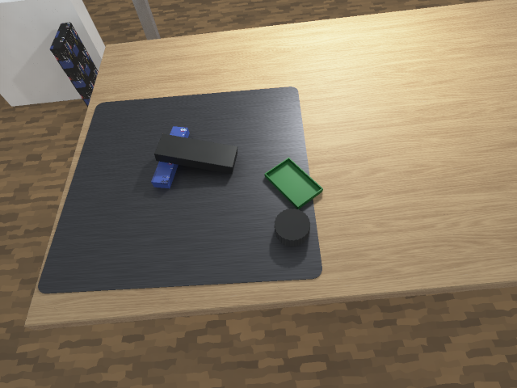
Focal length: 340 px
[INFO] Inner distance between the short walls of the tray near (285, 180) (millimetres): 90 millimetres
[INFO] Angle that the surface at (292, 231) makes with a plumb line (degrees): 90 deg
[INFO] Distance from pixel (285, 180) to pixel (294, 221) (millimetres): 99 millimetres
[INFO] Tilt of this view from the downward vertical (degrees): 33 deg
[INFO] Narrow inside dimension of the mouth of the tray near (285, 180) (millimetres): 55 millimetres
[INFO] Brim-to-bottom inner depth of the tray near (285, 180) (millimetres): 8 millimetres
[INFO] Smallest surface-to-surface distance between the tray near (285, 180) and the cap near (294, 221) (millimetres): 12 millimetres
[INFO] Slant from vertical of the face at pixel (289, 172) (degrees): 90 deg
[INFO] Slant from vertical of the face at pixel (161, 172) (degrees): 90 deg
